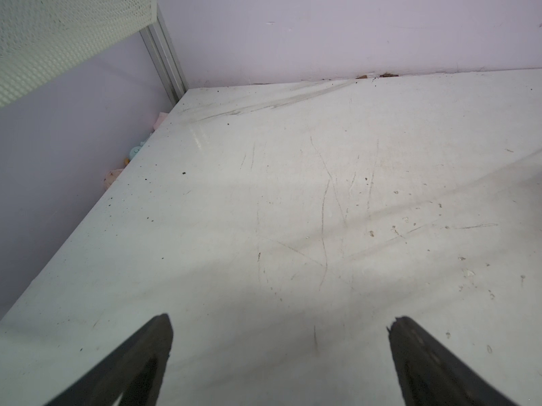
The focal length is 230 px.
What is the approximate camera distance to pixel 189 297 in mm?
183

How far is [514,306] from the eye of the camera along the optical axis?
14.0cm

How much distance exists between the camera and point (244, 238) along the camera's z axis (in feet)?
0.683

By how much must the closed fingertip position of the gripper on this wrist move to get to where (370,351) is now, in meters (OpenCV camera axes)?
(0.056, 0.038, 0.044)

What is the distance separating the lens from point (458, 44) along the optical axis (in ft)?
1.008

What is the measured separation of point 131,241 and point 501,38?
515mm

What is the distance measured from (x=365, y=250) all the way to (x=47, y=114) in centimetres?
34.6

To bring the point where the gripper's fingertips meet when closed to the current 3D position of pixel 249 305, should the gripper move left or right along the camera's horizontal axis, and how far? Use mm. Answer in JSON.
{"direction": "left", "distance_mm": 21}

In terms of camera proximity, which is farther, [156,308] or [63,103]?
[63,103]

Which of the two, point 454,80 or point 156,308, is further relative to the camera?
point 454,80

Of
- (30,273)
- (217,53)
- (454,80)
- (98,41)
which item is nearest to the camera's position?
(98,41)

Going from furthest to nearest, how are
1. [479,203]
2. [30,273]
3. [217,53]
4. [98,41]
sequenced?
[217,53] → [30,273] → [479,203] → [98,41]

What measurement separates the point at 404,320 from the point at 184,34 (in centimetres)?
46.6

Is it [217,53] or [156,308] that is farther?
[217,53]

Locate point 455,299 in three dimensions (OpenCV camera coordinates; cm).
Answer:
(12.6, 6.2, 14.8)

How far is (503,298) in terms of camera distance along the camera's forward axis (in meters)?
0.144

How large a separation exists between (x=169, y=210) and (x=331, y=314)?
184mm

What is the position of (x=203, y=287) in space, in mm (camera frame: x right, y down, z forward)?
(-53, 63, 186)

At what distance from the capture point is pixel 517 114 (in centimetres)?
25.2

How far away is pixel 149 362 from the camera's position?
8.5cm

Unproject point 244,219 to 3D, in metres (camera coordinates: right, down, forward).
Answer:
(-0.025, 0.015, 0.222)

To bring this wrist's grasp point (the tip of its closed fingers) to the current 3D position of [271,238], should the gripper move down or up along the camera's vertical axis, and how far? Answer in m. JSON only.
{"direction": "up", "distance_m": 0.020}

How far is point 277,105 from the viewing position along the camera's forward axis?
0.350 meters

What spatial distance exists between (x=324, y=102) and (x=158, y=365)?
1.107 feet

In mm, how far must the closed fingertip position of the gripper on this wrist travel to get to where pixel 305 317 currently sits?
70

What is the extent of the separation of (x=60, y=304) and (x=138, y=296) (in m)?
0.067

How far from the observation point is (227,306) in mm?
174
